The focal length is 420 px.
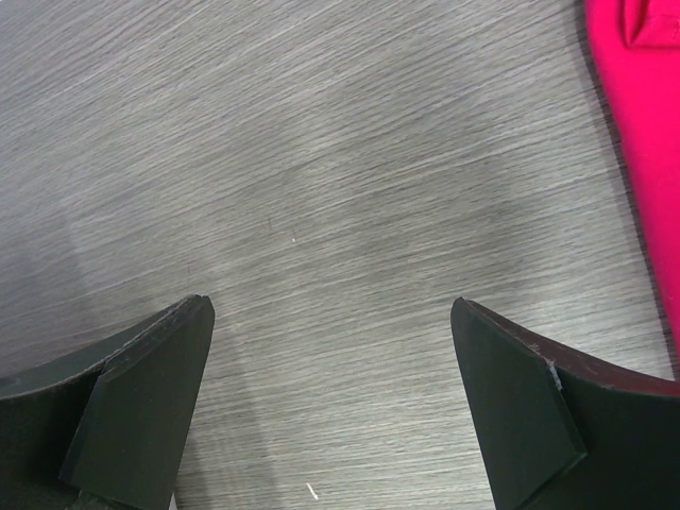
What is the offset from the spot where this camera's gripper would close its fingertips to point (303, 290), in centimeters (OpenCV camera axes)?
(-1.8, 0.0, 8.6)

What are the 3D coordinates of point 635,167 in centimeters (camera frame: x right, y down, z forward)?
(12.3, -3.8, 17.2)

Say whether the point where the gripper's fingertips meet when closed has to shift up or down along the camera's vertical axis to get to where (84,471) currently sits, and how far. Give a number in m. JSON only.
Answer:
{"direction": "down", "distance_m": 0.021}

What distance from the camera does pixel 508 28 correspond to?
0.636 feet

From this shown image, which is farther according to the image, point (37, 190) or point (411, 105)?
point (37, 190)

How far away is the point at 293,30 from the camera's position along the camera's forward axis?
227 mm

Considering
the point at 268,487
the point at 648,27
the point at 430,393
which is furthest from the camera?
the point at 268,487

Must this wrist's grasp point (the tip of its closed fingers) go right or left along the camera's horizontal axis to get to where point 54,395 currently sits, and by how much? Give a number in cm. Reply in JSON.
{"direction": "left", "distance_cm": 4.3}

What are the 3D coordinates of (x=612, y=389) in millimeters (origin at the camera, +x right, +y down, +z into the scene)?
(45, 22, 69)

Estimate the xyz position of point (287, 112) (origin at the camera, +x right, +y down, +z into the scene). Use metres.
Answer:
(-0.030, -0.081, 0.231)

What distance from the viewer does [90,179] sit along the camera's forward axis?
0.279 m

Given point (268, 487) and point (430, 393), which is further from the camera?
point (268, 487)

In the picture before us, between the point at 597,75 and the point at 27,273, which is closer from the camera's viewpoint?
the point at 597,75

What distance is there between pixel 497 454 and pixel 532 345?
3.3 cm

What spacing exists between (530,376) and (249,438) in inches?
8.16

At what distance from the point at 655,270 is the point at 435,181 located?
0.338ft

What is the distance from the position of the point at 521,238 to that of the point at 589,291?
3.8 cm

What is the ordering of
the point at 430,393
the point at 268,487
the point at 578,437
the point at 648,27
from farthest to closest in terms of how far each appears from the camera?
1. the point at 268,487
2. the point at 430,393
3. the point at 648,27
4. the point at 578,437

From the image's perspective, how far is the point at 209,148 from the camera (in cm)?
24.8

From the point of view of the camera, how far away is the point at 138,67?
0.261 metres

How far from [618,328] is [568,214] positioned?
5.7 centimetres

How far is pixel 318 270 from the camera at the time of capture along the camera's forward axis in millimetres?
232

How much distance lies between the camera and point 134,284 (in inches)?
10.73

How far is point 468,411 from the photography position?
0.694ft

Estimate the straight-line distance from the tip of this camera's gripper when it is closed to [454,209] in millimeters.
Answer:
93

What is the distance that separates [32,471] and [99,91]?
0.276m

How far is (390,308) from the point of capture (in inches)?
8.68
